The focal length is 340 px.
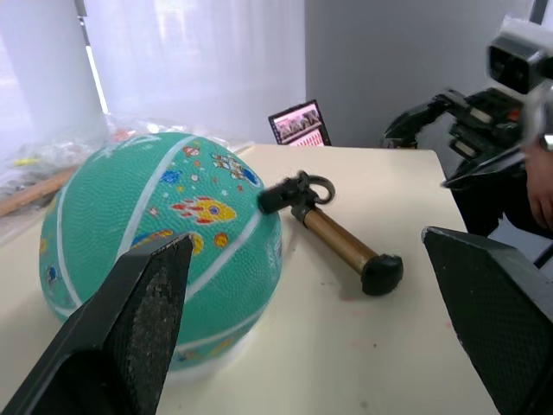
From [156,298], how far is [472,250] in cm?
7.3

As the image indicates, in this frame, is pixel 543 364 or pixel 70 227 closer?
pixel 543 364

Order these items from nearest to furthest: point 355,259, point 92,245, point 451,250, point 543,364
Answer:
point 543,364, point 451,250, point 92,245, point 355,259

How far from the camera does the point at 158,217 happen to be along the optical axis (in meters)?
0.192

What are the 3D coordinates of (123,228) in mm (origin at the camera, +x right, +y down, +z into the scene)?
(-85, 12, 187)

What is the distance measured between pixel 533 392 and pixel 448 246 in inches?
1.48

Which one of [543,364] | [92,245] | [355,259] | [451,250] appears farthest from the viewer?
[355,259]

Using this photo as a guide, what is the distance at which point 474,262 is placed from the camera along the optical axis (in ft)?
0.256

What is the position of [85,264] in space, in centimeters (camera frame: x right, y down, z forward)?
(-10.5, 3.1, 18.5)

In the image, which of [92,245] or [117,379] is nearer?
[117,379]

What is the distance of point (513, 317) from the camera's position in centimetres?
6.5

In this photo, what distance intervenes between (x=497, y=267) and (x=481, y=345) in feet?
0.063

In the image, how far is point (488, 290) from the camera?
7.3cm

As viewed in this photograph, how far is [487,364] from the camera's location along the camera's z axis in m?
0.073

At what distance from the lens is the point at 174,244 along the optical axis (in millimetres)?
88

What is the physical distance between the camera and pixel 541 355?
0.194ft

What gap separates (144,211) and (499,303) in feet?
0.571

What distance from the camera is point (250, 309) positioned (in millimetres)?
216

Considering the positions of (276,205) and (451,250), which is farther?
(276,205)

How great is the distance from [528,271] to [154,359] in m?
0.079

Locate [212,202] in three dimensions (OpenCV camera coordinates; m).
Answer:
(-0.039, -0.003, 0.208)

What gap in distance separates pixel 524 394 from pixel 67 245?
0.210m

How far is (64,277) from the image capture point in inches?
7.45
